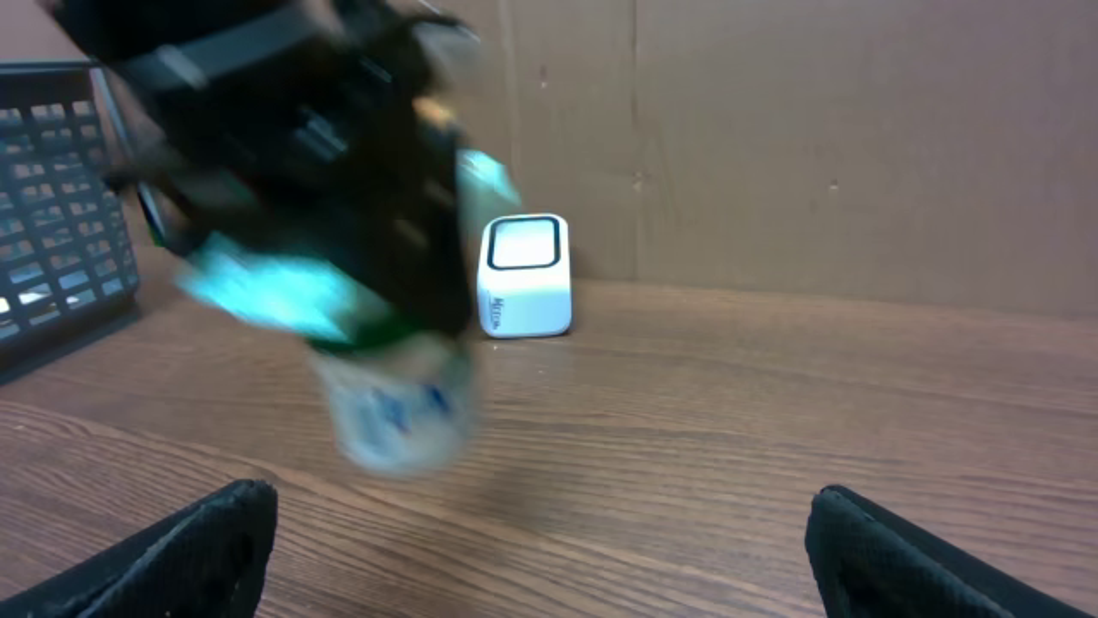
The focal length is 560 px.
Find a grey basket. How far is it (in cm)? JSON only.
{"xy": [66, 254], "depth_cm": 56.1}
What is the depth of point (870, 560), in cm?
7.7
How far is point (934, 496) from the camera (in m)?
0.33
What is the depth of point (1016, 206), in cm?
48.4
